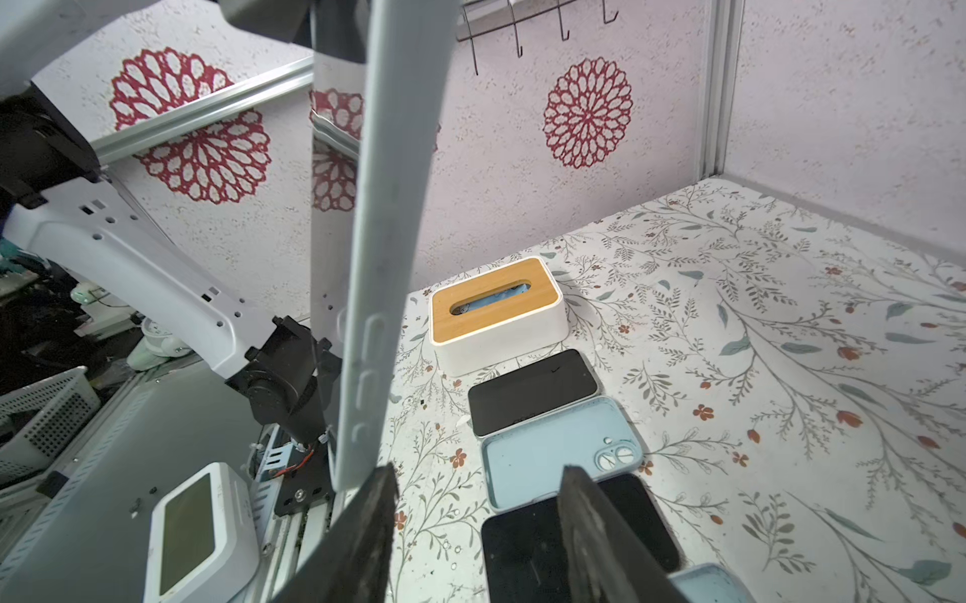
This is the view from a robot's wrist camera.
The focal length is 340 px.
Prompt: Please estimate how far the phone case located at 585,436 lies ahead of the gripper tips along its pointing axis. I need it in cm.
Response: About 18.5 centimetres along the axis.

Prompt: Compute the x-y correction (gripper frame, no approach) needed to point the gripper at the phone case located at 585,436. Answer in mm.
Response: You'd move 106 millimetres right and 185 millimetres down.

